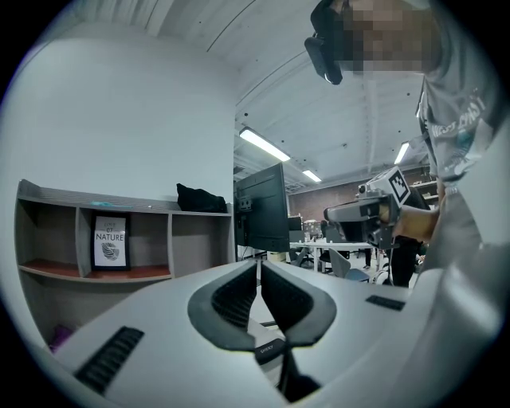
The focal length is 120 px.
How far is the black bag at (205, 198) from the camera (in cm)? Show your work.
Actual span ≈ 20.4 cm
Endpoints: (177, 196), (224, 200)
Span in the image = √((224 - 177)² + (200 - 196)²) = 47 px
Distance = focal length × actual span / span in the image = 120 × 20.4 / 47 = 52.1 cm
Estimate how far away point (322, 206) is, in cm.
424.6
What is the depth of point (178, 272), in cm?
42.8
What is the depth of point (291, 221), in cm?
254.3
